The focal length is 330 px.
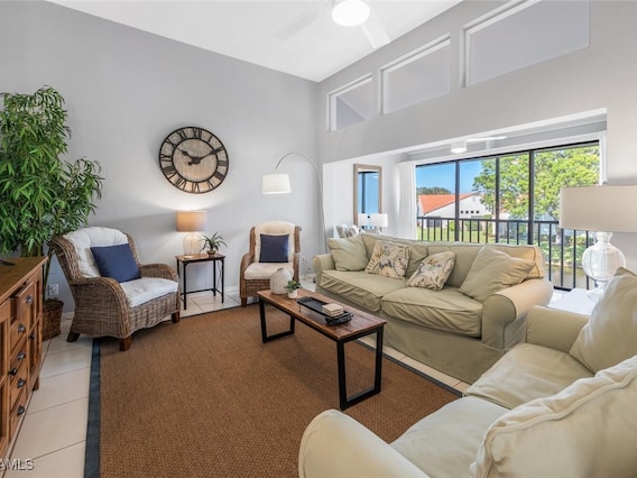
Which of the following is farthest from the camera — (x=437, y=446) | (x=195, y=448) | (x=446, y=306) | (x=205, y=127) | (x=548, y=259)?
(x=548, y=259)

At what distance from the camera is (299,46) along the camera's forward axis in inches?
166

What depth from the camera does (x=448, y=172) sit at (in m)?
6.70

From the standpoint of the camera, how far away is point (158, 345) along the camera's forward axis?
284cm

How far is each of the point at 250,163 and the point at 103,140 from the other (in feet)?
5.92

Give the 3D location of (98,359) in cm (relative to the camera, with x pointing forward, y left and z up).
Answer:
(256, 174, -95)

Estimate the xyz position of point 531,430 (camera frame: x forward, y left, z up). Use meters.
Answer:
(0.53, -0.34, -0.31)

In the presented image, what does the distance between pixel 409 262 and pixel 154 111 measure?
351 centimetres

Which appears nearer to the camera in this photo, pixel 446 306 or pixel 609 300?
pixel 609 300

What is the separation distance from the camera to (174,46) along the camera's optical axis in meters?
4.10

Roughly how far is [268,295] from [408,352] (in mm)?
1240

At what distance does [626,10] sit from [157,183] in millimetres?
4649

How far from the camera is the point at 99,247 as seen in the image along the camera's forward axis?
3092 mm

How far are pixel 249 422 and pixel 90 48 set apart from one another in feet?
13.7

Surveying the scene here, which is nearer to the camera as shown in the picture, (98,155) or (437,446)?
(437,446)

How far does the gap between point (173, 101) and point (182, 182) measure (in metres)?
1.02

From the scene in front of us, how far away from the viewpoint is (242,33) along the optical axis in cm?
391

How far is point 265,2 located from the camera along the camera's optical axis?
3337mm

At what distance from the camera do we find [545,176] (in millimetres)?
5308

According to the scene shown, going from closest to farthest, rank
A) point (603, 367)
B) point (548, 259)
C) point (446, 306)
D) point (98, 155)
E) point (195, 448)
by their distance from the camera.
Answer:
point (603, 367) < point (195, 448) < point (446, 306) < point (98, 155) < point (548, 259)

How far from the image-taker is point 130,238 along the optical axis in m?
3.47

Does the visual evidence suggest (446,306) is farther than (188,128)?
No

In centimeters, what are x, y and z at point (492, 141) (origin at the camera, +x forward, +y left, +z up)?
(568, -301, 168)
